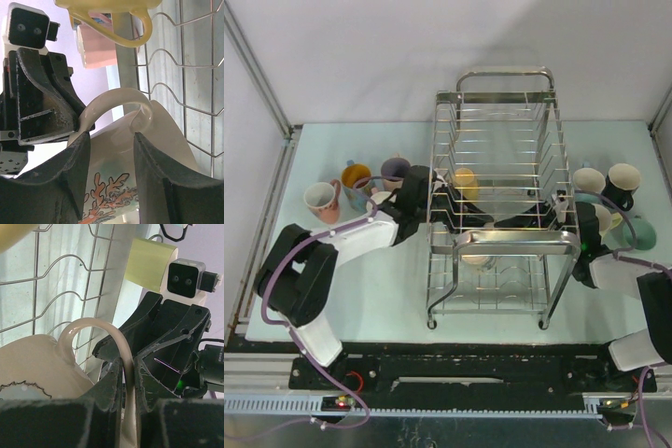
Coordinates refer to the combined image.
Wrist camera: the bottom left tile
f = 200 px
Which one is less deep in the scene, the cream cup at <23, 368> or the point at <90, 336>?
That's the cream cup at <23, 368>.
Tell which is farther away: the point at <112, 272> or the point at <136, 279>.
Looks like the point at <136, 279>.
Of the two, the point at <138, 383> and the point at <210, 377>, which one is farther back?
The point at <210, 377> is the more distant one.
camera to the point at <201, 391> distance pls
307 millimetres.
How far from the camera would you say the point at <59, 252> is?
Looks like 257 millimetres.
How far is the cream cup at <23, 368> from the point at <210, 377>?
Estimated: 245 millimetres.
